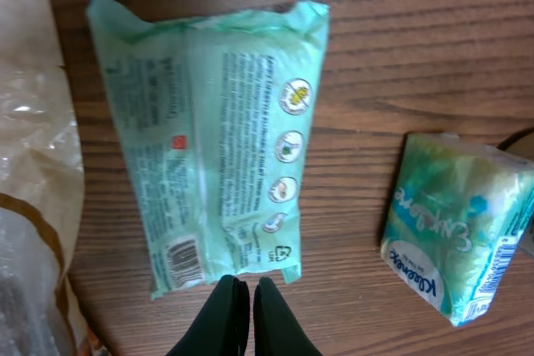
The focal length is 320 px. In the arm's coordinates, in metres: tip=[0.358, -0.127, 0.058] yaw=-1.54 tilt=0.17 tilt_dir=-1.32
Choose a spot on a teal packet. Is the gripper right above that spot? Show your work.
Teal packet: at (471, 188)
Spot straight below the gripper: (227, 217)
Offset right in the image ~ 0.095 m
Offset up in the image ~ 0.015 m
Image right, in the arm's axes = (cos(yaw), sin(yaw)) = (cos(-1.54), sin(-1.54)) = (0.031, -1.000)
Image up, in the arm's axes = (-sin(yaw), cos(yaw)) = (1.000, 0.031)
Move = offset right * image right + offset up * image up = 0.095 * (0.031, -1.000) + 0.015 * (1.000, 0.031) = (0.018, -0.095) m
New position = tip + move = (0.358, -0.127) + (0.018, -0.095) = (0.376, -0.222) m
Length of the move = sqrt(0.018**2 + (-0.095)**2) = 0.097 m
Lined up (within 0.02 m)? 0.097 >= 0.02, so no
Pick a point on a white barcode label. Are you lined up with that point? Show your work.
White barcode label: at (183, 260)
Spot straight below the gripper: (227, 217)
Offset right in the image ~ -0.021 m
Offset up in the image ~ -0.022 m
Image right, in the arm's axes = (cos(yaw), sin(yaw)) = (cos(-1.54), sin(-1.54)) = (0.031, -1.000)
Image up, in the arm's axes = (-sin(yaw), cos(yaw)) = (1.000, 0.031)
Move = offset right * image right + offset up * image up = -0.021 * (0.031, -1.000) + (-0.022) * (1.000, 0.031) = (-0.023, 0.020) m
New position = tip + move = (0.358, -0.127) + (-0.023, 0.020) = (0.335, -0.107) m
Length of the move = sqrt((-0.023)**2 + 0.020**2) = 0.030 m
Lined up (within 0.02 m)? 0.030 >= 0.02, so no
